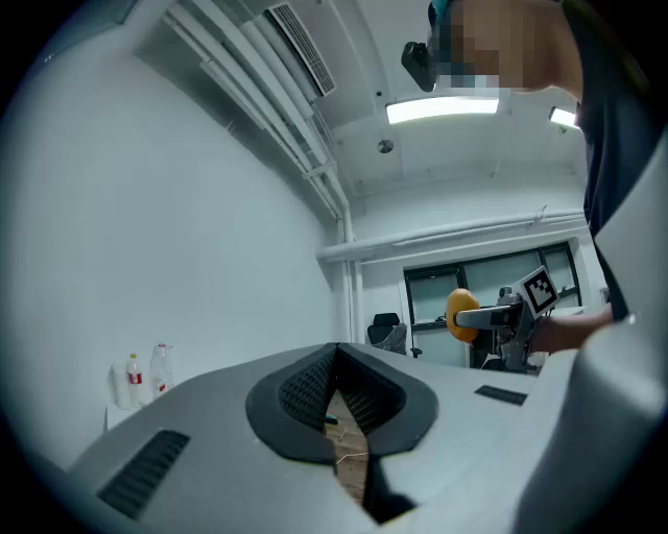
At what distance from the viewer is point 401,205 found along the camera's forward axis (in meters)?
2.424

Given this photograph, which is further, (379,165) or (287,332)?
(379,165)

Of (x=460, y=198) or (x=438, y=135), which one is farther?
(x=460, y=198)

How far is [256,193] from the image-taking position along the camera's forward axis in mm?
1370

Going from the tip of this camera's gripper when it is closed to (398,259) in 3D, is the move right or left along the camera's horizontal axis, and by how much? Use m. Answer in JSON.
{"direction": "right", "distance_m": 1.002}

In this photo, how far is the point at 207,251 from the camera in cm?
87.7

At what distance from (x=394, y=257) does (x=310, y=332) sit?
1.668 meters

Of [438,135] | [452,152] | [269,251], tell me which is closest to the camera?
[269,251]

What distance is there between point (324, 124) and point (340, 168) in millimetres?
817

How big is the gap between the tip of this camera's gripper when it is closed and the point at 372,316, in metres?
2.305

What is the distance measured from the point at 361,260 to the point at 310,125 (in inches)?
77.80

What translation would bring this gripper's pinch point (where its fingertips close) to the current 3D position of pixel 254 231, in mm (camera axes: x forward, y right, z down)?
(1191, -723, -360)

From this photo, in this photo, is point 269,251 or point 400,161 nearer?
point 269,251

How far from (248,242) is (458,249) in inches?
112.45

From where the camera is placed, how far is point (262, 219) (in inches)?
55.73

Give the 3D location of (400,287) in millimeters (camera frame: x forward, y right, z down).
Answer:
(2250, 991, 333)

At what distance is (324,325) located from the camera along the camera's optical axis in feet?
7.134

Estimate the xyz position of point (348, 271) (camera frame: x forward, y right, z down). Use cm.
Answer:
(239.4, 21.2, 9.9)

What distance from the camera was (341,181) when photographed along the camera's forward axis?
2.568 meters

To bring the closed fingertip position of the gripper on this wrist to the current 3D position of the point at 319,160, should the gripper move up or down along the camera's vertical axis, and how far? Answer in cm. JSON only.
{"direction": "up", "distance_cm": 126.6}

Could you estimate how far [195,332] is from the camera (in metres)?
0.710

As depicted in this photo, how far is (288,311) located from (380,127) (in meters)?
2.528

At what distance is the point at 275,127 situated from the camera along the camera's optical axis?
119.7cm

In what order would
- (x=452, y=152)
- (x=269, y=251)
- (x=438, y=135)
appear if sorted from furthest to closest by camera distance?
(x=452, y=152), (x=438, y=135), (x=269, y=251)

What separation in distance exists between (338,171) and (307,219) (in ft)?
3.235

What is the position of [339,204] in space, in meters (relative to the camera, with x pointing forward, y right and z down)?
(2.640, 0.095, -1.054)

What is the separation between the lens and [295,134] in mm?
1387
